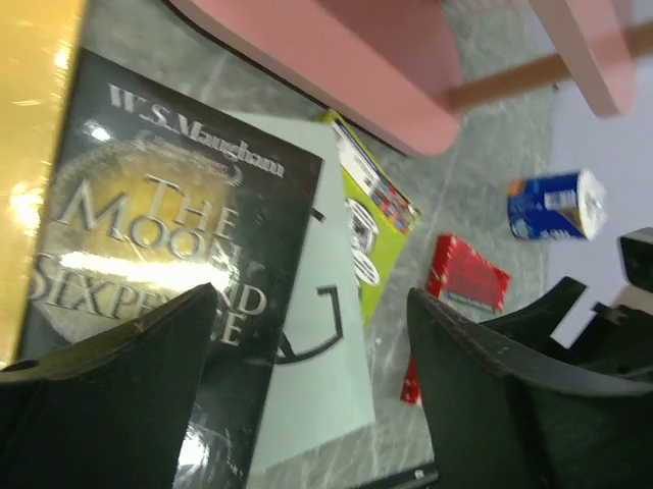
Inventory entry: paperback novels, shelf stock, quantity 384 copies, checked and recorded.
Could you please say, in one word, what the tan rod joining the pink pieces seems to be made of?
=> Wood
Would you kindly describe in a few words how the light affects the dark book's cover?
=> Bright glare reflects off it
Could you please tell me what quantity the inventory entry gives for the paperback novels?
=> 384 copies
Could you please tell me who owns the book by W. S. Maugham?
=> I can't tell from the photo who owns the book.
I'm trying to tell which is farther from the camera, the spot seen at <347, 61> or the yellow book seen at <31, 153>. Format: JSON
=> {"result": "spot seen at <347, 61>"}
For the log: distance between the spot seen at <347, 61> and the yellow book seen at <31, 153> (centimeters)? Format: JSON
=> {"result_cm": 24.6}
